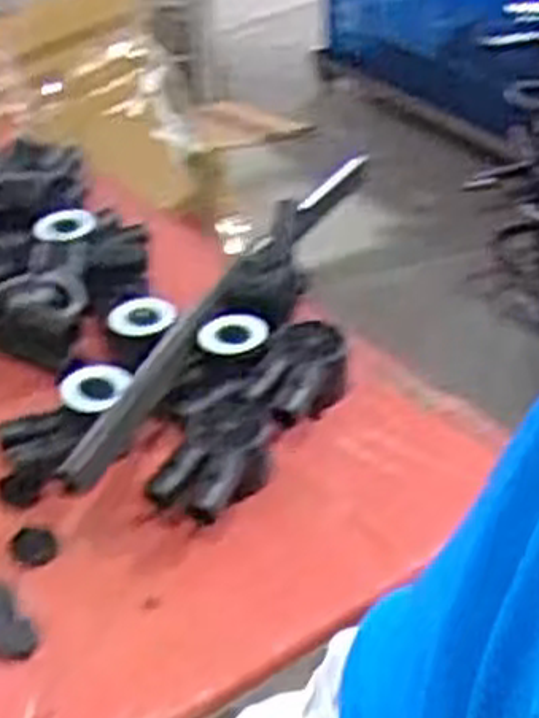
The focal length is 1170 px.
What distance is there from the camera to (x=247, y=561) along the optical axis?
2.552 feet

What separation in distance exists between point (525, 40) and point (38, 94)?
1.31m

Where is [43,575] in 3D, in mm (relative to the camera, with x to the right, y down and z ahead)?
(-151, 145, 766)

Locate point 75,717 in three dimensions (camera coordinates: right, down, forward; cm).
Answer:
(-11.6, 21.5, 67.9)

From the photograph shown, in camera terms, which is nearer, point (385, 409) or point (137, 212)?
point (385, 409)

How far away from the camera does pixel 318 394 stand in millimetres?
884

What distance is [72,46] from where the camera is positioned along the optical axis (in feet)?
5.27

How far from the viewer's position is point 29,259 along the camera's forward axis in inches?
40.79

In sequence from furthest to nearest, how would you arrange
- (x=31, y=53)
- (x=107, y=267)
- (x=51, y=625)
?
(x=31, y=53) > (x=107, y=267) > (x=51, y=625)

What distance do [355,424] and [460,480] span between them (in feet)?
0.32

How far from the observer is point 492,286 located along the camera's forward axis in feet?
8.87

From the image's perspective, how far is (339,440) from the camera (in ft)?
2.85

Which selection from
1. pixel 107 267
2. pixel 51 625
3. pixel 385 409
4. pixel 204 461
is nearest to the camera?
pixel 51 625

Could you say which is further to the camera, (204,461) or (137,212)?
(137,212)

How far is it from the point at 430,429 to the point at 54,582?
30.1 centimetres

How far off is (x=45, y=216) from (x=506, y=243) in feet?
5.57

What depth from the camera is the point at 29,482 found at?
837 millimetres

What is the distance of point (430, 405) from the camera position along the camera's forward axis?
89.1cm

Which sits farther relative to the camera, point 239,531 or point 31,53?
point 31,53

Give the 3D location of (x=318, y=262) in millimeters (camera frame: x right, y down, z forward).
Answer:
(121, -234, 2927)

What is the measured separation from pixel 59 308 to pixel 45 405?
14.7 centimetres

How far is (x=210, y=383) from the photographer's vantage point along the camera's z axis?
0.90 m

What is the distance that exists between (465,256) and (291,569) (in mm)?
1982
